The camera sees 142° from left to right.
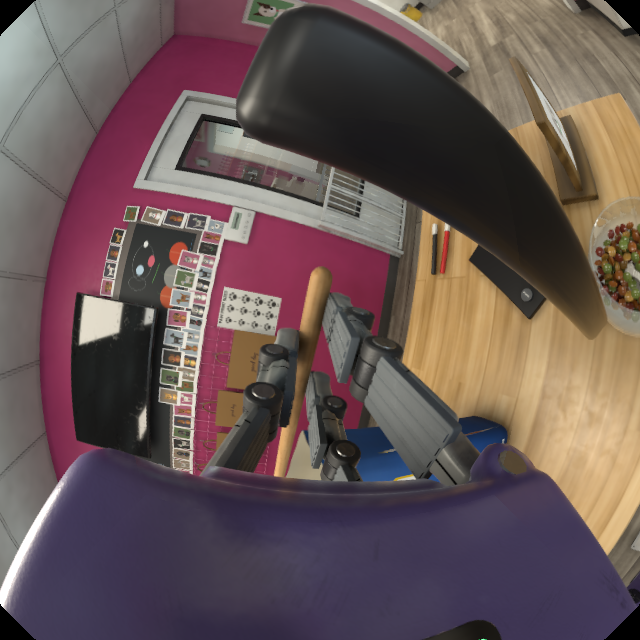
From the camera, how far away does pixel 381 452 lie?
0.247 m

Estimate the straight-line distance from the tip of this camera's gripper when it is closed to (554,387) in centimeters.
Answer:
42.0

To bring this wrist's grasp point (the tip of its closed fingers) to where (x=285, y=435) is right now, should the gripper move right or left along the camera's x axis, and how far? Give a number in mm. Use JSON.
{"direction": "left", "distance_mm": 20}

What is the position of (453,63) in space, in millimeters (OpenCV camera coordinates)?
(1181, -2270, 1236)

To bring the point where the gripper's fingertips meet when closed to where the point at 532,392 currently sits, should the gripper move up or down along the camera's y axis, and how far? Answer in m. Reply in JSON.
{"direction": "down", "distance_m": 0.100}

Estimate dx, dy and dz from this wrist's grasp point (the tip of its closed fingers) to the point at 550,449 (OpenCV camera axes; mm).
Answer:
(379, 186, 114)

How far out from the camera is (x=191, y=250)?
1432mm

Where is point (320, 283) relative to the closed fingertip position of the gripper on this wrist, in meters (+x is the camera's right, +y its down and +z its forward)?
(0.008, -0.043, -0.007)

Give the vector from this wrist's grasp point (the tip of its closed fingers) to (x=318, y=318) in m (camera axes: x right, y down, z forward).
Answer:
(0.007, -0.024, 0.002)

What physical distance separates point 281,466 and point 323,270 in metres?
0.178

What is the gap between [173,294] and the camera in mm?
1406

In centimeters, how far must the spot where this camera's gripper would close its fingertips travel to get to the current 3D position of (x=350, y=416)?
196.9

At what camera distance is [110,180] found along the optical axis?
1.158 m

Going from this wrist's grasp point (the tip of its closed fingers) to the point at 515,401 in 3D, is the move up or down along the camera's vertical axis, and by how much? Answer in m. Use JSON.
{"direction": "down", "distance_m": 0.121}

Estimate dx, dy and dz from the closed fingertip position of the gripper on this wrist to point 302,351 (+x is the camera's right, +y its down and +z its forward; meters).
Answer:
(-0.003, -0.004, 0.011)

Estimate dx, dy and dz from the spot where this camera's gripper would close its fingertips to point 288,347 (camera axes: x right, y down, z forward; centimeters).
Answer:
(-0.9, -0.9, -1.4)

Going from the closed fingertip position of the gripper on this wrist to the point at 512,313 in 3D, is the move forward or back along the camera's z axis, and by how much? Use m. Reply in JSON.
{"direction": "forward", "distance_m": 0.243}

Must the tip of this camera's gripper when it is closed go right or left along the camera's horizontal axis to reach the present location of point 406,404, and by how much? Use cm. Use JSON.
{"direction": "right", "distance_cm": 3.1}
